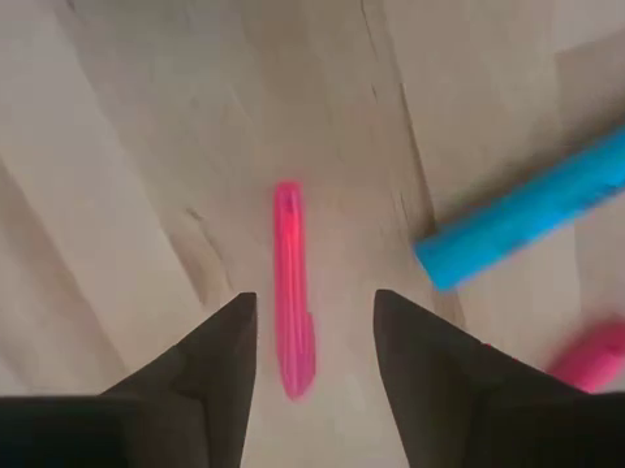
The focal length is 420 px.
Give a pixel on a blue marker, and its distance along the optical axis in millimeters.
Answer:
[569, 189], 136 millimeters

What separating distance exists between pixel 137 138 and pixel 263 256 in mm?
60

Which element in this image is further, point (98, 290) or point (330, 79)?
point (98, 290)

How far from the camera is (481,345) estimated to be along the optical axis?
77 mm

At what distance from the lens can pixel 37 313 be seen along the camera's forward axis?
0.159 meters

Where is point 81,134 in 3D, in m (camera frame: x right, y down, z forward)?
(-0.077, -0.033, 0.134)

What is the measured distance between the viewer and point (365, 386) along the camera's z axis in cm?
18.2

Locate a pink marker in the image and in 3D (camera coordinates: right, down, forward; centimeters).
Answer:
(292, 286), at (-0.8, 2.0, 16.0)

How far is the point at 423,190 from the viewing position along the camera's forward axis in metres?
0.149

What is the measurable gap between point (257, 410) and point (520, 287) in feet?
0.394

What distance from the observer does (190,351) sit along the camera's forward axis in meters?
0.069

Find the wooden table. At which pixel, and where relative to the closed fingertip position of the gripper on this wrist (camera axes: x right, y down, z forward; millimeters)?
(63, 156), offset (-87, -45, 27)

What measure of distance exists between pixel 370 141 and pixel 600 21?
2.95 inches

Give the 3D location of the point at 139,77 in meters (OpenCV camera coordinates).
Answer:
(-0.055, -0.049, 0.129)

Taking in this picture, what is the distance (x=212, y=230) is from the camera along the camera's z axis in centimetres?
15.0

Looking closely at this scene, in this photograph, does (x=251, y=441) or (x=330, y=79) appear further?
(x=251, y=441)

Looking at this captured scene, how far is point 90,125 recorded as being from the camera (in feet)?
0.437

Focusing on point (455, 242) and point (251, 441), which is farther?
point (251, 441)

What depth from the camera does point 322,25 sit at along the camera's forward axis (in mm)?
127

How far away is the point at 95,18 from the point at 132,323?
10.9cm
